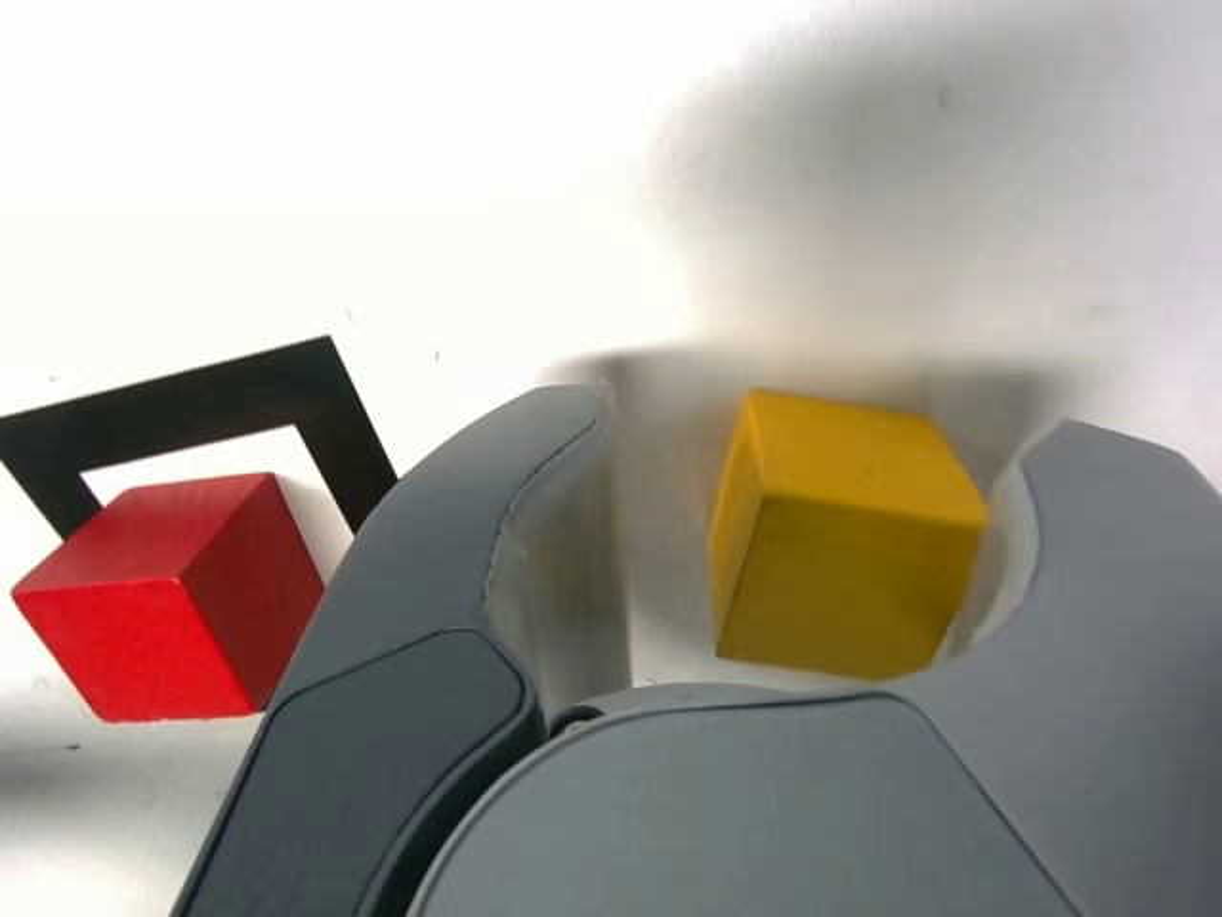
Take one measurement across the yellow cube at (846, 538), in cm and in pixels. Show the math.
Physical size ~ 5.5 cm
Opposite edges: (826, 673), (866, 405)
Size in the image = sqrt((866 - 826)**2 + (673 - 405)**2) = 271 px
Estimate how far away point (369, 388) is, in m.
0.165
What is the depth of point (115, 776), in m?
0.247
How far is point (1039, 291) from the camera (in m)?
0.142
